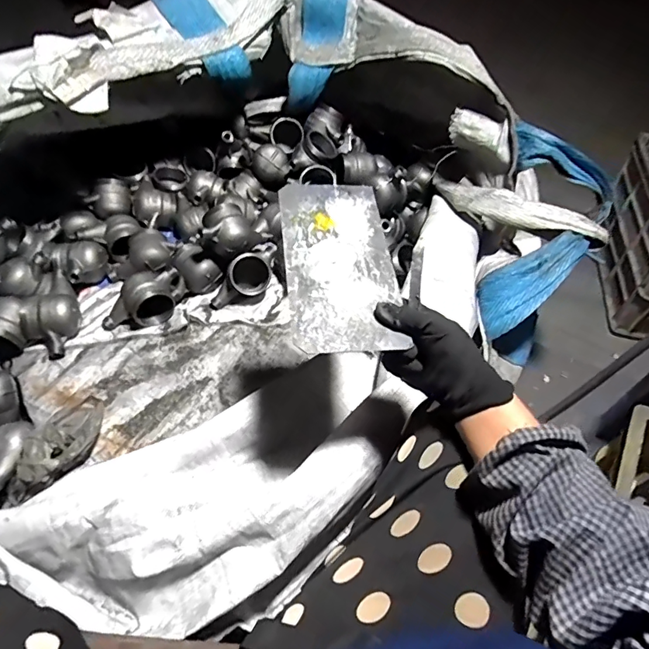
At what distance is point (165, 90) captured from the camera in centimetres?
102.7

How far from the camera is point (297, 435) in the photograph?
25.17 inches

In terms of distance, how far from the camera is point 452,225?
2.694ft

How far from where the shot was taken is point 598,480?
0.363 meters

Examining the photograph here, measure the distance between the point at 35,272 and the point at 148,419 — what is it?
0.361m

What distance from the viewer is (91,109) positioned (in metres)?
0.747

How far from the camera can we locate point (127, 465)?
0.562m

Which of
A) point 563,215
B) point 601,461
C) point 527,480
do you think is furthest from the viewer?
point 563,215

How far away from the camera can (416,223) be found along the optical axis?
3.220 ft

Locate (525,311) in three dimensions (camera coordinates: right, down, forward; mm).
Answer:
(312, -20, 710)

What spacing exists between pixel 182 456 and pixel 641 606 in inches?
18.64

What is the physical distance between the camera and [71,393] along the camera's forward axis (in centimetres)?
78.7

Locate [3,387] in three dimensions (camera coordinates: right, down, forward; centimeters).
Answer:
(-55.5, 11.0, 80.2)

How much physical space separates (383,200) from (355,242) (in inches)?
17.49

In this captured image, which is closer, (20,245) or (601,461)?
(601,461)

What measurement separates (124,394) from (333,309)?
0.495 metres

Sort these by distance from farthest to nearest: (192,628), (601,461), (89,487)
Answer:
1. (601,461)
2. (89,487)
3. (192,628)

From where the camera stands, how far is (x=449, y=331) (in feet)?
1.480

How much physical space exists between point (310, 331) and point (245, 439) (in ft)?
0.763

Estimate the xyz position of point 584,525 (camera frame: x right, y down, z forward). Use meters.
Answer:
(0.189, 0.145, 0.334)

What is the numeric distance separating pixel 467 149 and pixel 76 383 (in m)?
0.821

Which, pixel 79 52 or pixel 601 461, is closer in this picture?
pixel 601 461
